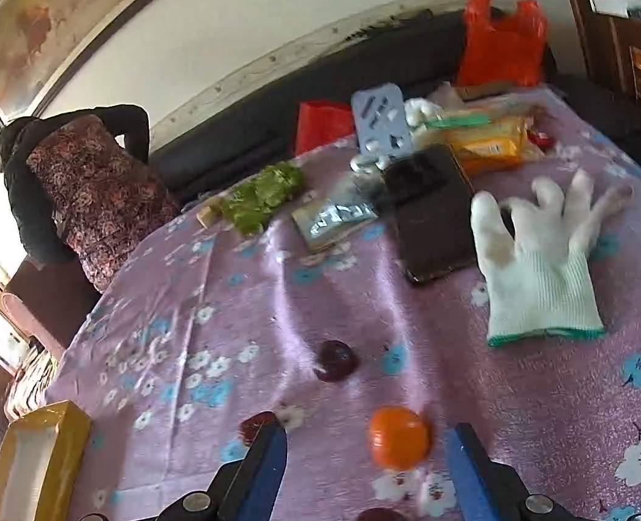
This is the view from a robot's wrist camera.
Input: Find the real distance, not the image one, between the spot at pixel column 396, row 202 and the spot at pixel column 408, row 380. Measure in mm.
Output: 181
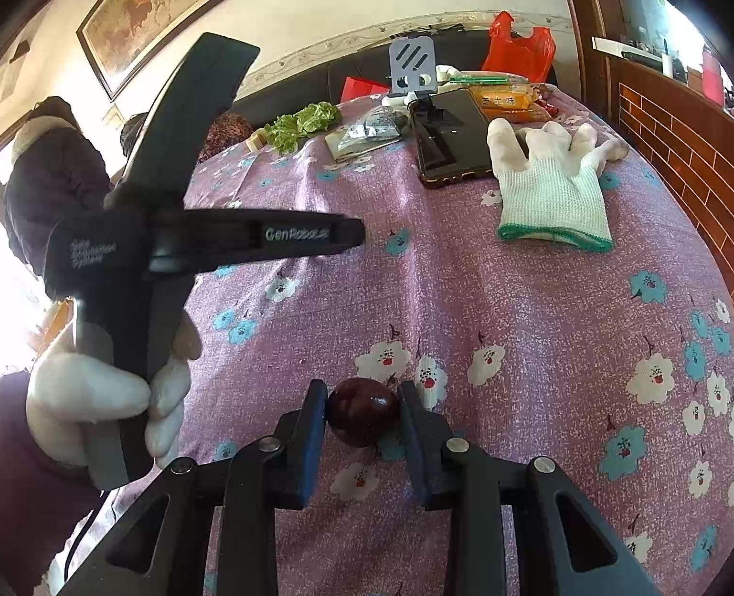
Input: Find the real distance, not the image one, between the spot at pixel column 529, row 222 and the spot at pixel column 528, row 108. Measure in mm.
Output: 223
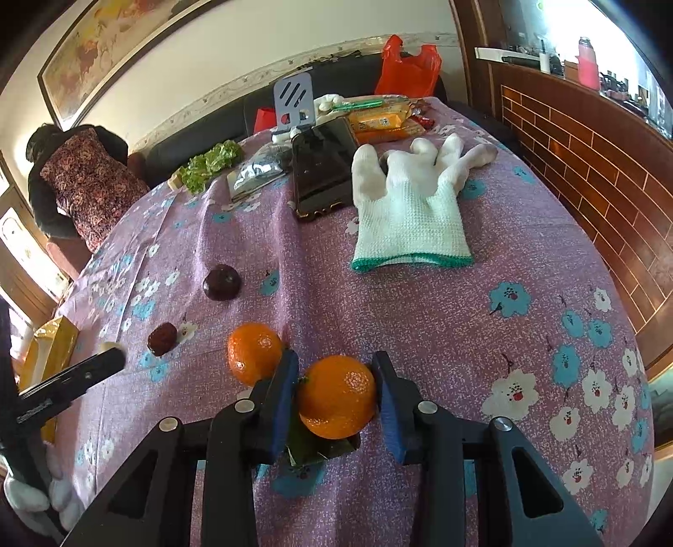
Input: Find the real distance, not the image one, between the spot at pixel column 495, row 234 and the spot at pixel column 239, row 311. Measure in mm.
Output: 184
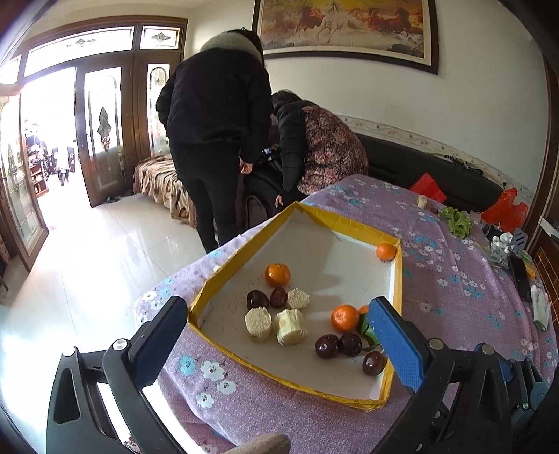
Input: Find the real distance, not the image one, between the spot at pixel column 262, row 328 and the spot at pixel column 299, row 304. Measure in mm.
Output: 68
